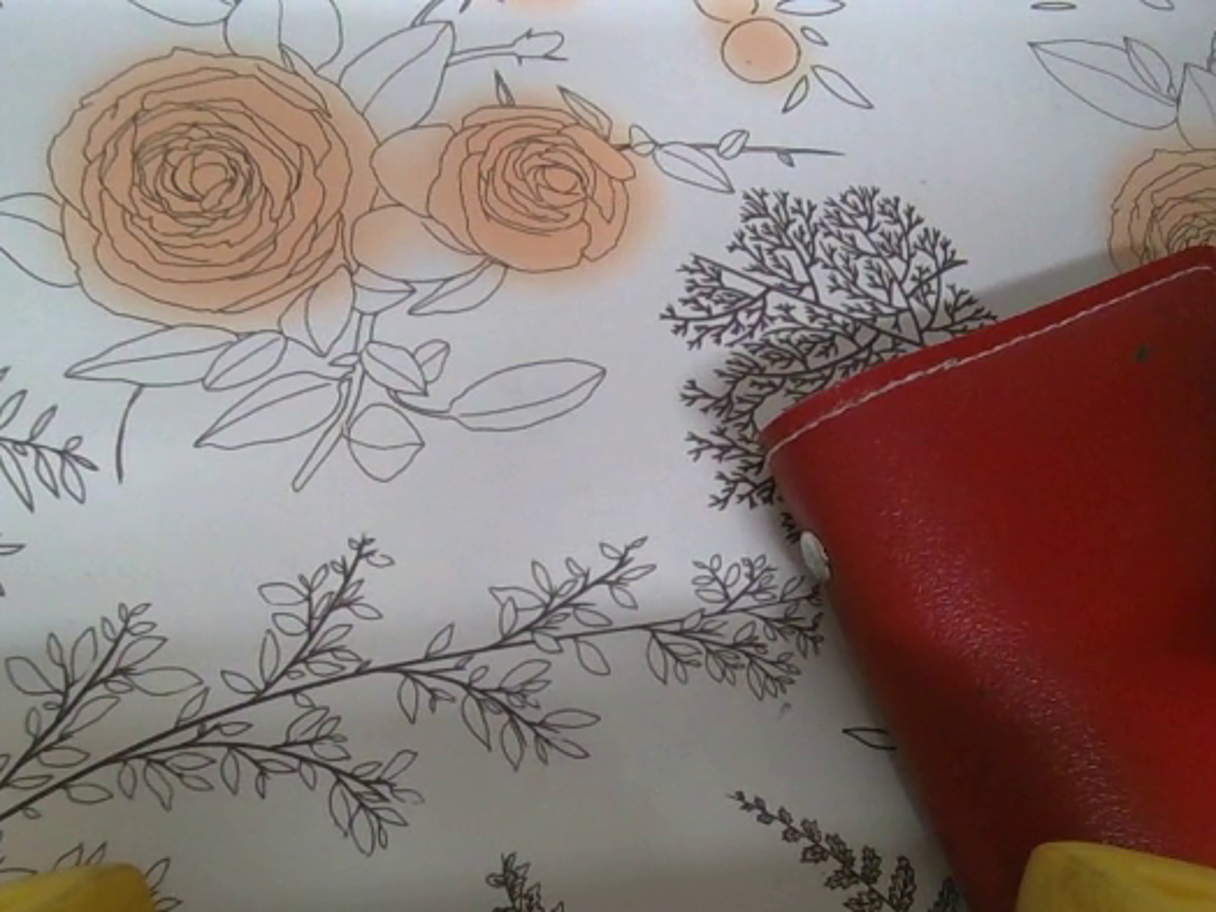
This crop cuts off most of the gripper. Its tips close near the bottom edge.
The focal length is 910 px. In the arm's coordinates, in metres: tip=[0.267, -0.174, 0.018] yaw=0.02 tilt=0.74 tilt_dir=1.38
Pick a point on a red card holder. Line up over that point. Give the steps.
Red card holder: at (1036, 497)
Where the gripper would land: (575, 883)
Error right in the image: about 0.052 m
Error up in the image: about 0.042 m
Image right, in the arm's axes = (cos(yaw), sin(yaw)) = (cos(0.02), sin(0.02)) = (1.000, 0.020)
Image up, in the arm's axes = (-sin(yaw), cos(yaw)) = (-0.020, 1.000)
Move = error right * image right + error up * image up = 0.052 * (1.000, 0.020) + 0.042 * (-0.020, 1.000) = (0.051, 0.043) m
Goal = tip + move = (0.267, -0.174) + (0.051, 0.043) = (0.318, -0.131) m
Distance to move = sqrt(0.051^2 + 0.043^2) = 0.067 m
Already lined up (within 0.02 m)? 0.067 >= 0.02, so no
